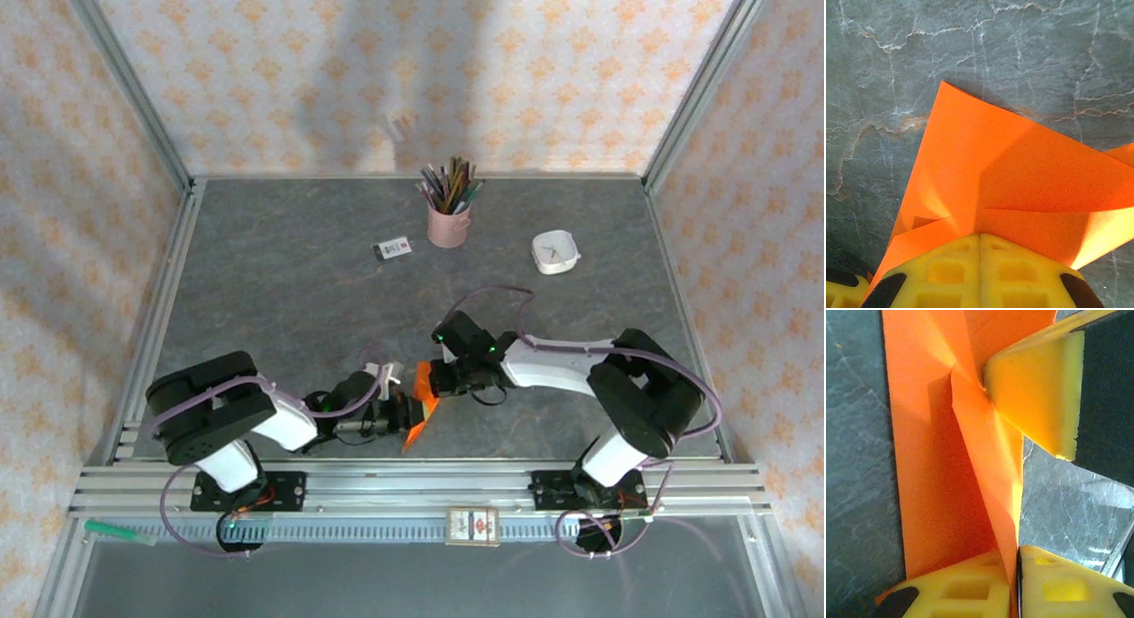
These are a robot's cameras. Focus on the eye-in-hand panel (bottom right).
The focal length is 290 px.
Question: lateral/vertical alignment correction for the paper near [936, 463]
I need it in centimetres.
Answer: 2.1 cm left; 3.5 cm up

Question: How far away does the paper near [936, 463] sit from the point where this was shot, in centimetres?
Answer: approx. 8.0 cm

